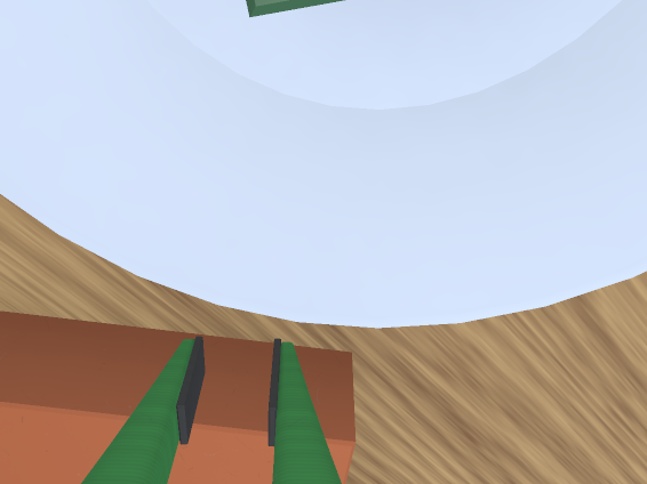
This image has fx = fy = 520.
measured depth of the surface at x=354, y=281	0.121 metres
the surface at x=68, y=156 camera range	0.108 metres
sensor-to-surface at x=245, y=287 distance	0.119 metres
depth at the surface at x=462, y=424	0.172 metres
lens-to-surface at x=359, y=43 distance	0.109 metres
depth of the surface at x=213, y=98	0.112 metres
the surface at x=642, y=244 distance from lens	0.112 metres
